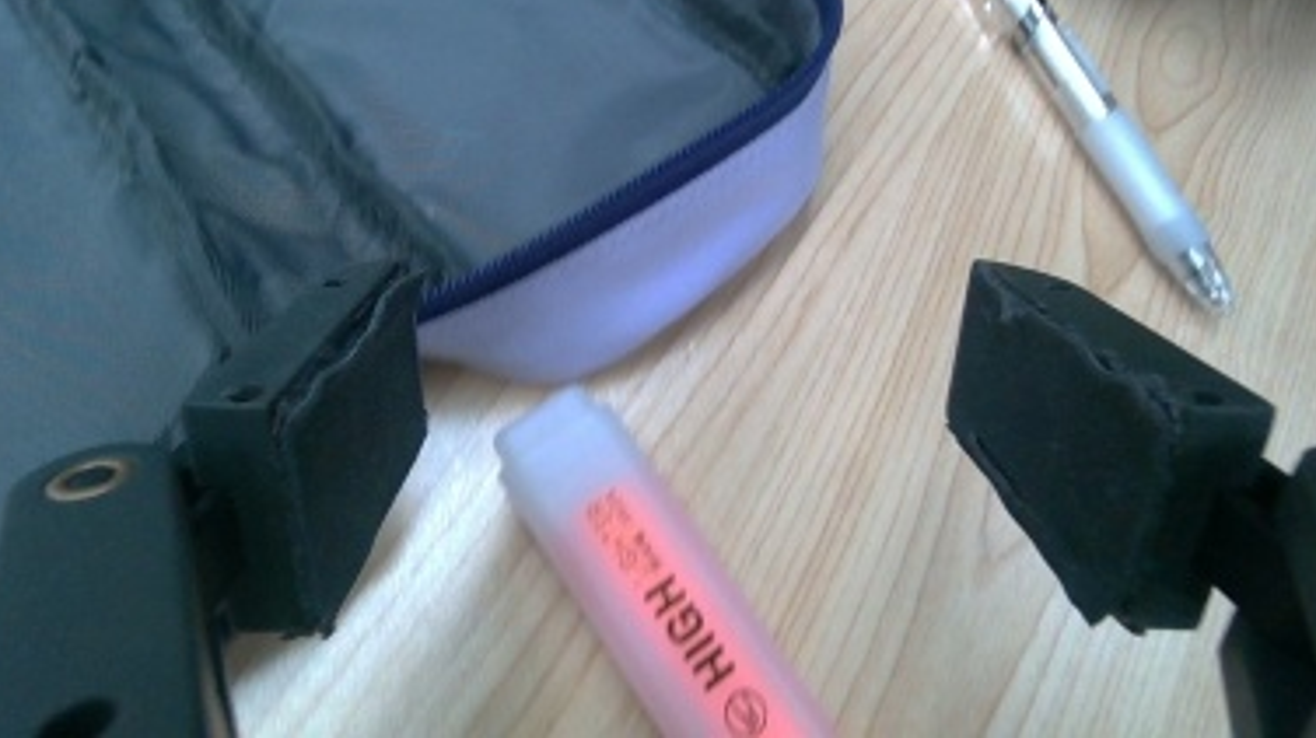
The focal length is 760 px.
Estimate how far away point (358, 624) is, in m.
0.140
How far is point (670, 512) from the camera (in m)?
0.136
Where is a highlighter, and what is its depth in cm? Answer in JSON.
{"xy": [670, 599], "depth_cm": 12.9}
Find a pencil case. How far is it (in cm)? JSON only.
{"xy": [477, 110], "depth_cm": 17.8}
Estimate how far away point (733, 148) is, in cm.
14.0
